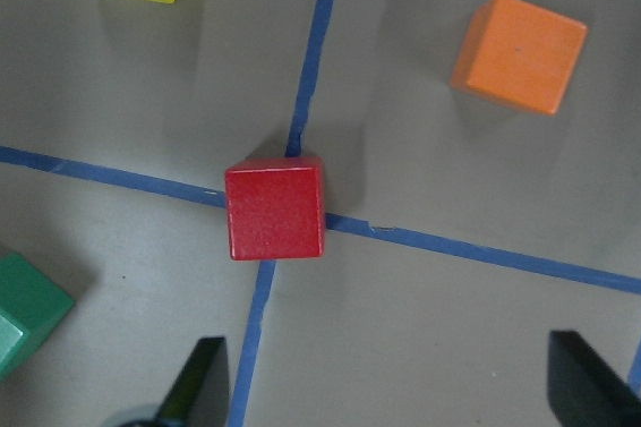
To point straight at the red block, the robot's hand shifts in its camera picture up.
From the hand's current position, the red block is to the left.
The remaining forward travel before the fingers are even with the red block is 11.4 cm.
